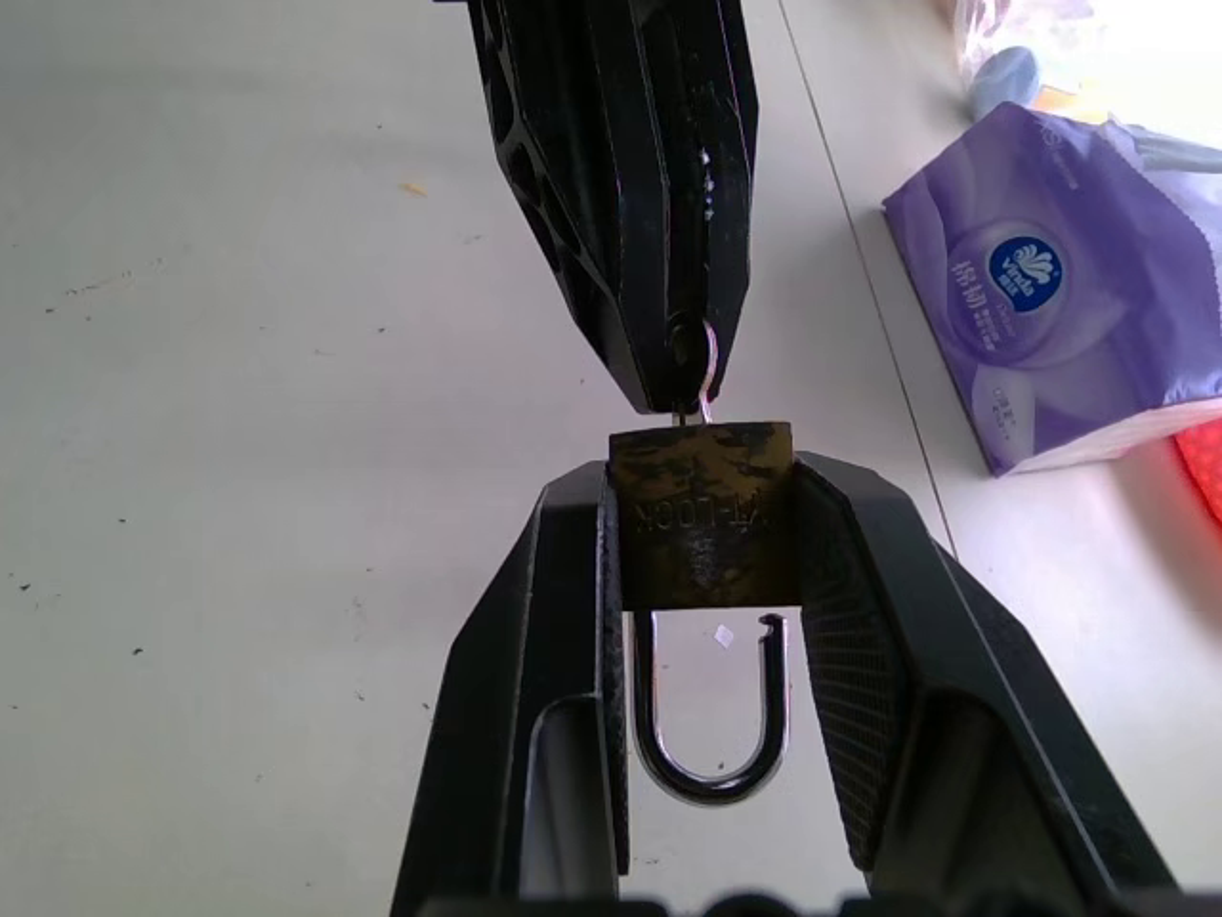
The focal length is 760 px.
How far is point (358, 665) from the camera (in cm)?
15.8
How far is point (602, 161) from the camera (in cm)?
9.6
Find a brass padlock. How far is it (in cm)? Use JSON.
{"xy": [701, 491], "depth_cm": 9.2}
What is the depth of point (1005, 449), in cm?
25.6
